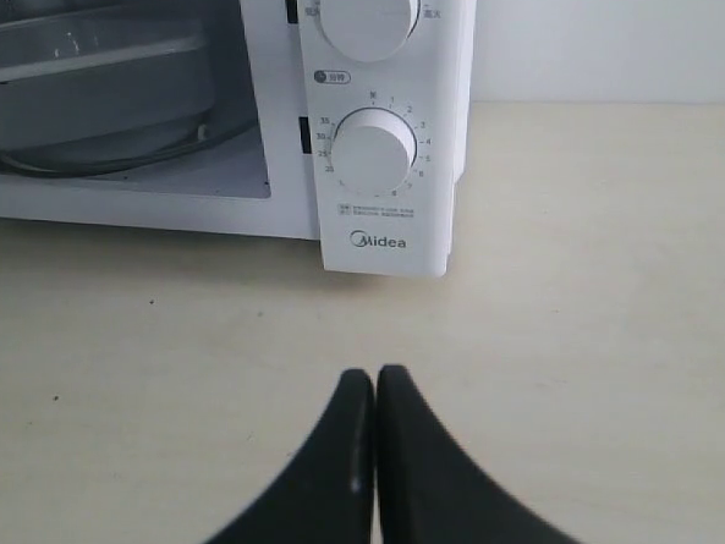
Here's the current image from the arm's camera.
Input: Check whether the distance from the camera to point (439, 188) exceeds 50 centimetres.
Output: No.
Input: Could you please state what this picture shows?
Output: The picture shows part of a white microwave oven with its control dials on a light-coloured surface, with dark gripper fingers in the foreground.
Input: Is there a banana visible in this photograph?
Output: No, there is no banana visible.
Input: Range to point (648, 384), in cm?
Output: 32.6 centimetres.
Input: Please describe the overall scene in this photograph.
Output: A white microwave oven with two round dials stands on a pale, light-brown surface, and its interior is open to view on the left. A few small dark specks are scattered on the surface, and a plain white background is visible at the upper right. The dark fingers of a gripper extend into view from the bottom edge.
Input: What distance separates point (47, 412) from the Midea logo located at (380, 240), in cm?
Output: 20.7 centimetres.
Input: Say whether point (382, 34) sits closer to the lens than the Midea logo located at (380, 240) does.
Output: Yes.
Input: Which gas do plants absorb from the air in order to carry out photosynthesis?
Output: Plants absorb carbon dioxide for photosynthesis.
